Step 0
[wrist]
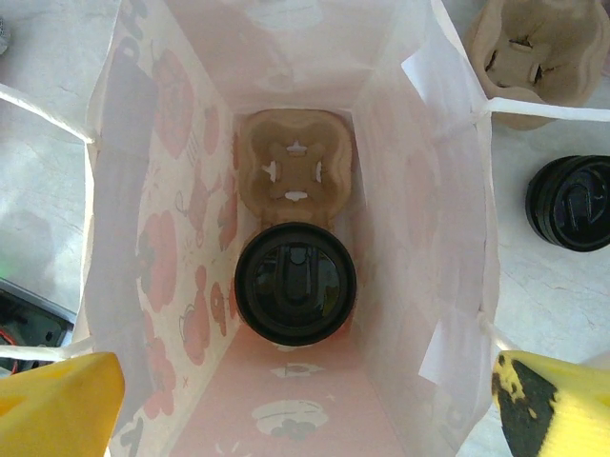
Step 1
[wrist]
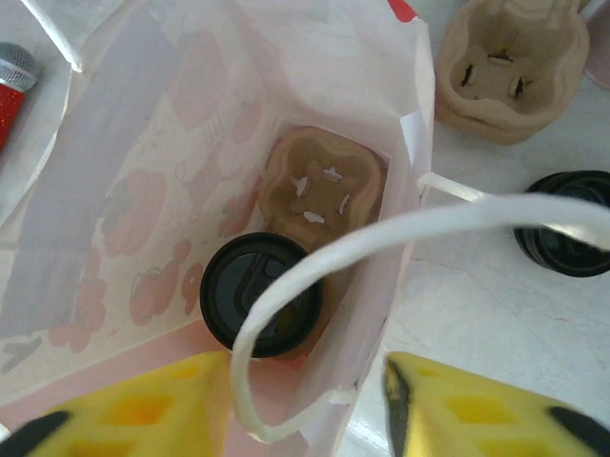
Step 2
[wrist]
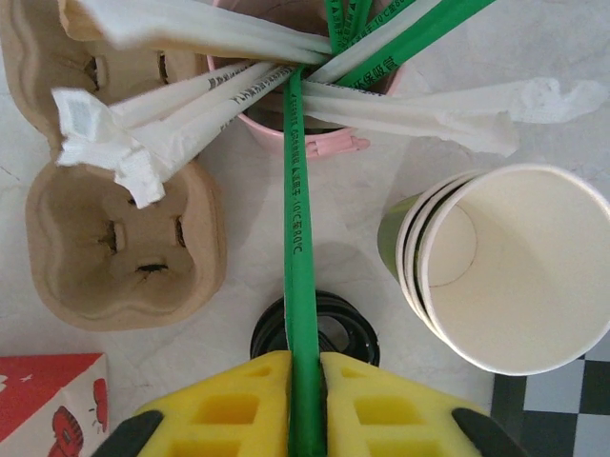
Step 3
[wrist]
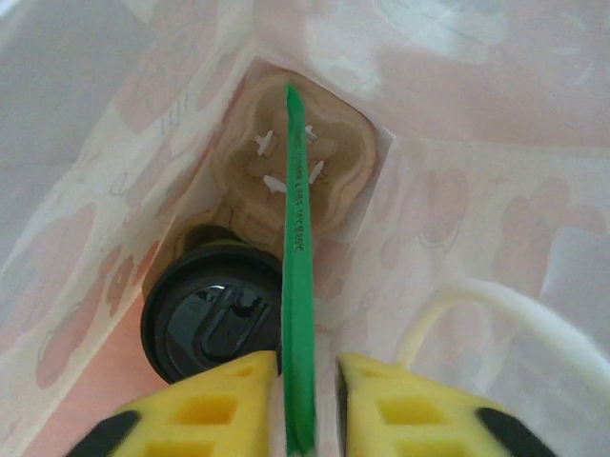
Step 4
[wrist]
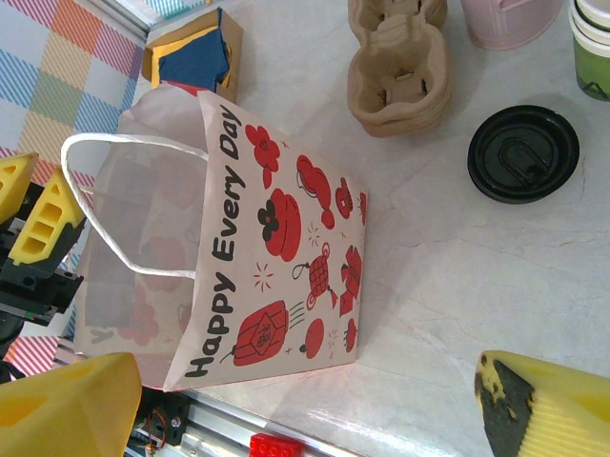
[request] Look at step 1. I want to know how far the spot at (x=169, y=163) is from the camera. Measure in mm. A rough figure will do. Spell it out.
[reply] two hundred twenty-six millimetres
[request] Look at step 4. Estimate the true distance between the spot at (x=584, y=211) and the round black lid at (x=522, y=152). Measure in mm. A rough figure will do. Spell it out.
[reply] seventy-eight millimetres
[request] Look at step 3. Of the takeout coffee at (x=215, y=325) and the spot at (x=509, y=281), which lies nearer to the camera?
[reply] the spot at (x=509, y=281)
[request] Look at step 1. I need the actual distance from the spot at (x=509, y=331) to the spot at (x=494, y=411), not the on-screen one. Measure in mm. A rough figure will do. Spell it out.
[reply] three hundred thirty-three millimetres
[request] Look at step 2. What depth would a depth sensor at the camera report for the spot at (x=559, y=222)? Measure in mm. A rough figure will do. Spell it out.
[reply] one hundred seventy-three millimetres
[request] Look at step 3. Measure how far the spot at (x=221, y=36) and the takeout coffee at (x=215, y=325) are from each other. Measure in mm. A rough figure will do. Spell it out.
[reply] one hundred thirty-five millimetres
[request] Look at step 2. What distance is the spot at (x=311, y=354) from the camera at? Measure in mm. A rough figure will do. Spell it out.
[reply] eighty-eight millimetres
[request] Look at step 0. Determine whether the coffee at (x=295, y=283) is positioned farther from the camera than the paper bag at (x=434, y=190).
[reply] yep
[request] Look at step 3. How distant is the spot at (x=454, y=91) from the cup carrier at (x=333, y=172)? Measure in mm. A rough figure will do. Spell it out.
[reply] one hundred fifty-eight millimetres
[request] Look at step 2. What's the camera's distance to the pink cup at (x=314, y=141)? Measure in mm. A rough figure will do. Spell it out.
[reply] one hundred eighty-eight millimetres
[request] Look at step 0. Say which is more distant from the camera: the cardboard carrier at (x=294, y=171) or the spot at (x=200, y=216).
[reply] the cardboard carrier at (x=294, y=171)
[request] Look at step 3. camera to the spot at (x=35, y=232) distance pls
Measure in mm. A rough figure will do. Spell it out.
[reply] one hundred two millimetres
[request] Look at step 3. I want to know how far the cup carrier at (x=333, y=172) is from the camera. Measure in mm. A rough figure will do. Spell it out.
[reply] two hundred ninety millimetres
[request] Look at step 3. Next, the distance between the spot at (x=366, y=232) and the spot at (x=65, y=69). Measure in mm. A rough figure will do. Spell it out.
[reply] two hundred nine millimetres
